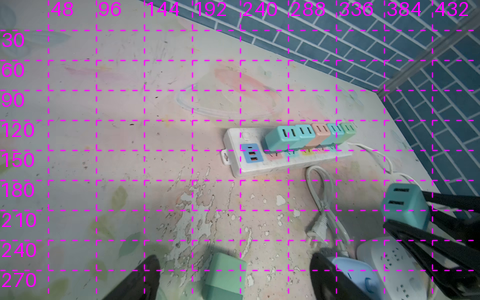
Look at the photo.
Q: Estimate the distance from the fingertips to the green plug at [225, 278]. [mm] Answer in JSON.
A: {"answer_mm": 120}
